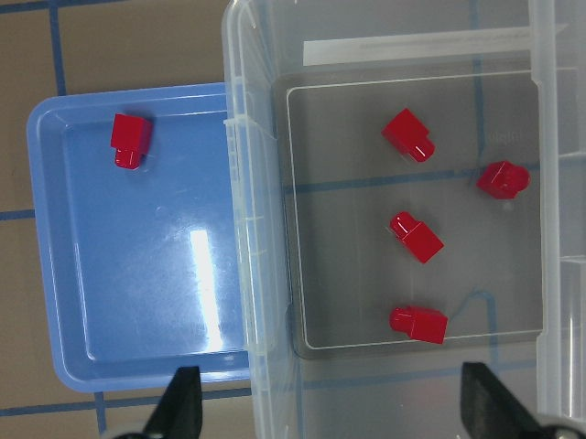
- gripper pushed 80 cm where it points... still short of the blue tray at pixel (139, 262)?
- no
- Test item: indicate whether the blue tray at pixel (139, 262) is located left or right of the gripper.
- left
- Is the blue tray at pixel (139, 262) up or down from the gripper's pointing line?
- down
